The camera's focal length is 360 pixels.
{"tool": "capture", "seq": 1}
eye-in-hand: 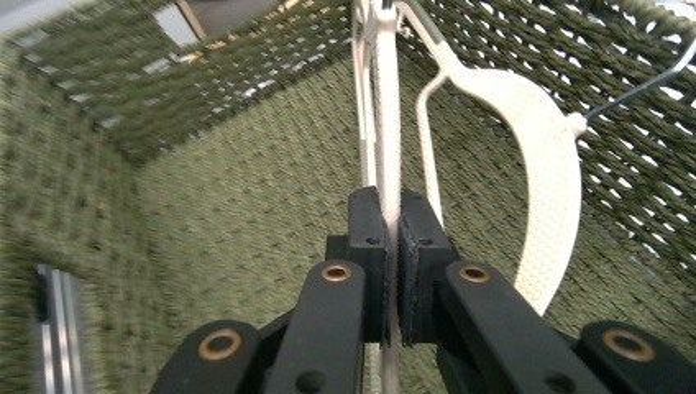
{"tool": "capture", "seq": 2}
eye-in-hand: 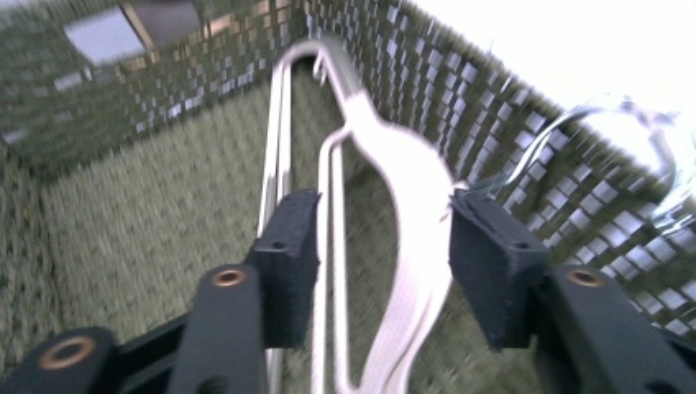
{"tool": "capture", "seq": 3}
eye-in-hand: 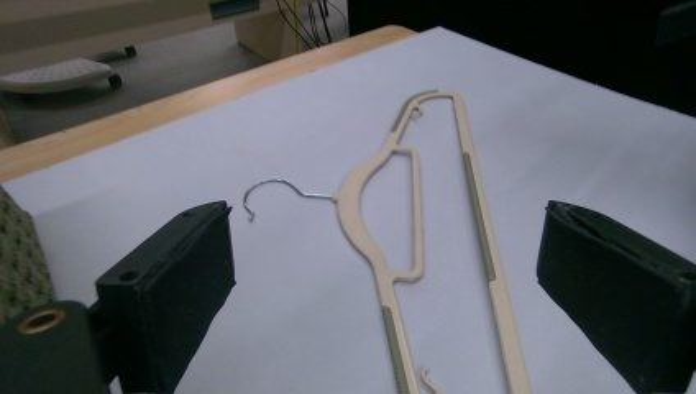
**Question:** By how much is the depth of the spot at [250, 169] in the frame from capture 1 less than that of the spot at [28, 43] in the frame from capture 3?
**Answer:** 31.1 in.

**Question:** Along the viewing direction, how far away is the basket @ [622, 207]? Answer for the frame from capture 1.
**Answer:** 7.7 in.

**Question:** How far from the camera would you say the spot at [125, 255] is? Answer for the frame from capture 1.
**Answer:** 8.3 in.

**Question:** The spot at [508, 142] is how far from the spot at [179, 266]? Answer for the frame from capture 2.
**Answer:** 8.5 in.

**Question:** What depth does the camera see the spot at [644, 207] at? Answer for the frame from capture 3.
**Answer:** 12.5 in.

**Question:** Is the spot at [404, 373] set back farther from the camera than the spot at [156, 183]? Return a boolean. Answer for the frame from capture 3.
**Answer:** False

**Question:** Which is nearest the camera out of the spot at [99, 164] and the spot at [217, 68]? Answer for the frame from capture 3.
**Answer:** The spot at [99, 164].

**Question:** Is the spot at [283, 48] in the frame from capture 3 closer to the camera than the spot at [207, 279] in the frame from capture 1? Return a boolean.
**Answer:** False

